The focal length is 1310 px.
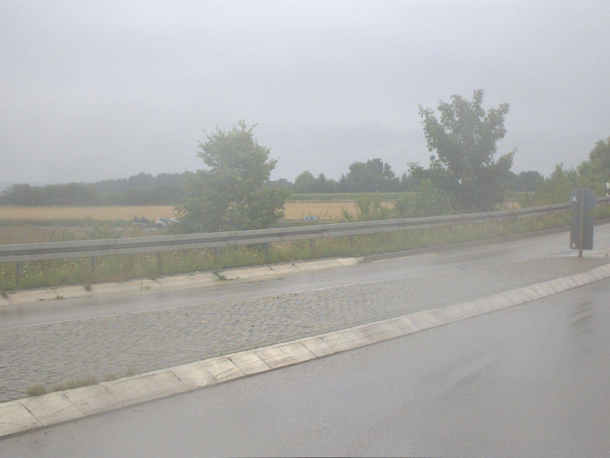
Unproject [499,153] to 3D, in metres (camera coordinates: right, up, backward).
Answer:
(7.38, 2.84, -49.54)

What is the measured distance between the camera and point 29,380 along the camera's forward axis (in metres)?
10.4

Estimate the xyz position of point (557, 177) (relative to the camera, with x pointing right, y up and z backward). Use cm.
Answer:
(1355, 276, -6990)

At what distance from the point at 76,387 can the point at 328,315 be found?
6.35 metres

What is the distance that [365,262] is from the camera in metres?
31.2

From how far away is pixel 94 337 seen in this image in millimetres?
13521

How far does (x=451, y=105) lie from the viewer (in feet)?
167

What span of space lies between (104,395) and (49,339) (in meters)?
3.38

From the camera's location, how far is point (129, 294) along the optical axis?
22.7 m

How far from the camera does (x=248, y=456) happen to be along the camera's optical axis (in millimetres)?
8302

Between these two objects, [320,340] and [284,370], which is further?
[320,340]

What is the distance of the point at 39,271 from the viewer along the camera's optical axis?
75.4ft

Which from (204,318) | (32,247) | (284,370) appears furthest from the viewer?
(32,247)

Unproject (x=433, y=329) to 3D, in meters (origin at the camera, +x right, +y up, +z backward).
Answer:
(1.58, -1.23, -16.04)

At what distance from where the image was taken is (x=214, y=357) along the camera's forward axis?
1196cm

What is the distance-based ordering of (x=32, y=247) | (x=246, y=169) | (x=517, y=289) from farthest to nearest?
(x=246, y=169) > (x=32, y=247) > (x=517, y=289)

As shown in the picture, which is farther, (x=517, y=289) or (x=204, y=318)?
(x=517, y=289)

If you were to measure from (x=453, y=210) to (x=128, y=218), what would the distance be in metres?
14.3

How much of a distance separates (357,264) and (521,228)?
473 inches

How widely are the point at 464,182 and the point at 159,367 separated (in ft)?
128

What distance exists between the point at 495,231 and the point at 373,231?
287 inches

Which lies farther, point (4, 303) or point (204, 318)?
point (4, 303)

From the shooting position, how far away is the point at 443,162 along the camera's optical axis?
49910 millimetres
